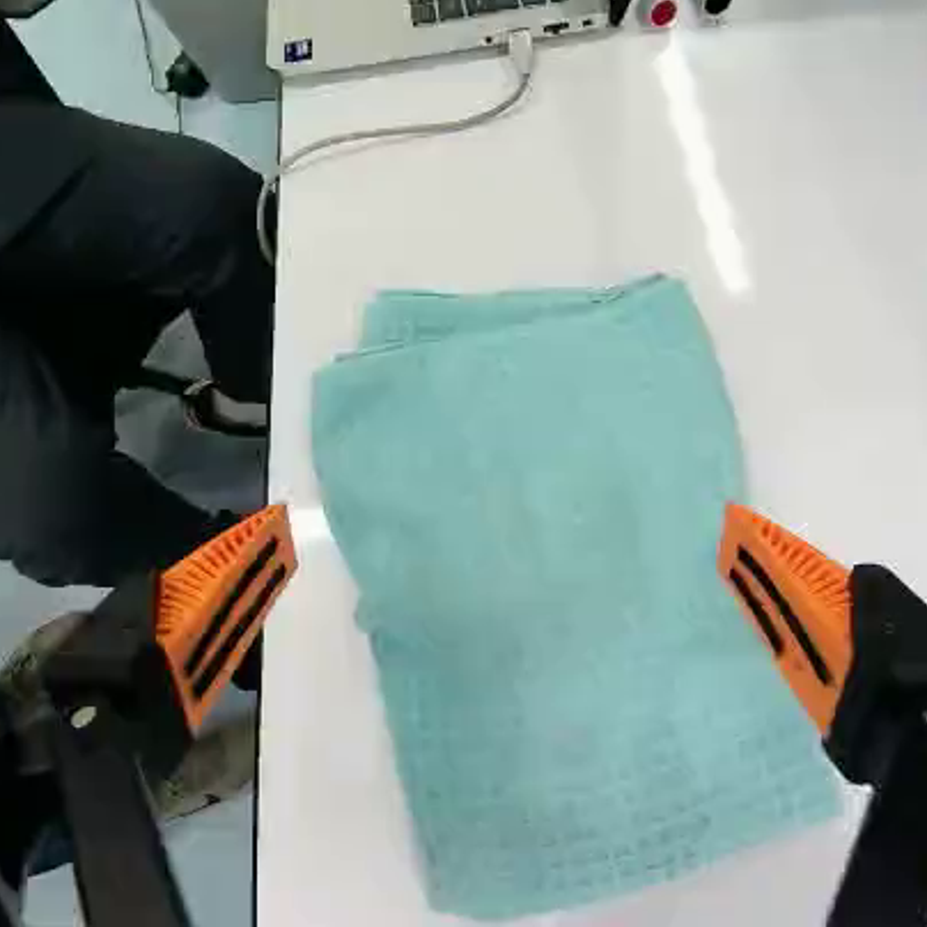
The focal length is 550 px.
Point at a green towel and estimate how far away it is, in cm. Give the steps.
Location: (531, 462)
Edges: (487, 298), (643, 883)
Size in pixels = √((643 − 487)² + (883 − 298)²) = 605 px
True size ≈ 24.1 cm
Depth = focal length × true size / size in pixels = 550 × 24.1 / 605 = 21.9 cm
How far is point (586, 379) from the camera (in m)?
0.258
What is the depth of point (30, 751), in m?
0.102
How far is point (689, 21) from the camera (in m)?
0.355
